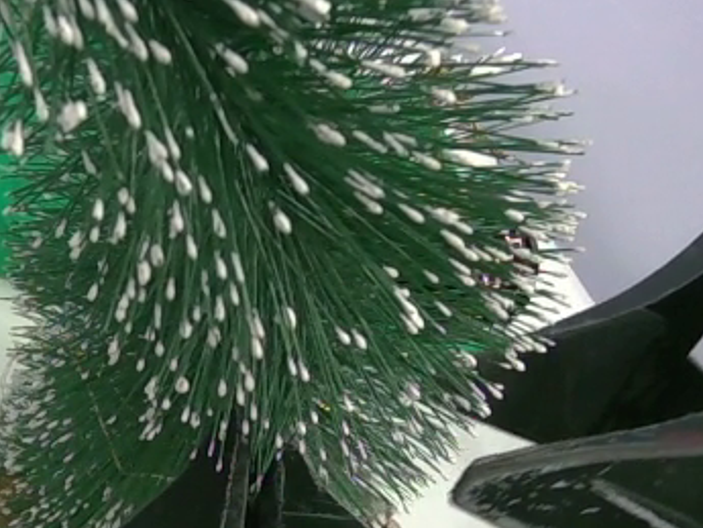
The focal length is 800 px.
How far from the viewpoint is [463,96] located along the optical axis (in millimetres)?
133

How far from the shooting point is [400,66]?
126 millimetres

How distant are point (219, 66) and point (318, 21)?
0.050 feet

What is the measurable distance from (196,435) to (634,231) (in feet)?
2.617

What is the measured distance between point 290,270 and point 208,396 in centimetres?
2.9

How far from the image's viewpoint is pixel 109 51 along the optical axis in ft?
0.344

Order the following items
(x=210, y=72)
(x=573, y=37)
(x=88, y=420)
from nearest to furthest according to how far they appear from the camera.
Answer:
1. (x=210, y=72)
2. (x=88, y=420)
3. (x=573, y=37)

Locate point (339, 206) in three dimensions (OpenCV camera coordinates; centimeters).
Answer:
(-0.2, -0.9, 12.7)

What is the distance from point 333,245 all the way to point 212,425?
0.128 ft

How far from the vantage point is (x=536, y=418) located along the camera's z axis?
290mm

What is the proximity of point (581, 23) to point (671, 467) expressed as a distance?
726 millimetres

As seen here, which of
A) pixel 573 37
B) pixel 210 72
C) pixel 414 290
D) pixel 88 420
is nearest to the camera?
pixel 210 72

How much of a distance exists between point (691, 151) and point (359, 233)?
776 mm

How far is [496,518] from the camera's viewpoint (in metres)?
0.224

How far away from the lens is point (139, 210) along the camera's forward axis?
124mm

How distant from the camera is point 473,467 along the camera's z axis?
0.729ft

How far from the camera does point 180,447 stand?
146 millimetres

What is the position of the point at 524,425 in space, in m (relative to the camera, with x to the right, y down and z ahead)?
(0.061, 0.058, 0.290)

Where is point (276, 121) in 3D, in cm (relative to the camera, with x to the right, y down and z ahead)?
(-1.1, -2.1, 11.8)

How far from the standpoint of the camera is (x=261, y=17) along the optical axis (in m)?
0.108

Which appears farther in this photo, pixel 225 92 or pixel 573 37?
pixel 573 37

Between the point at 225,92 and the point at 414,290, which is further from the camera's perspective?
the point at 414,290
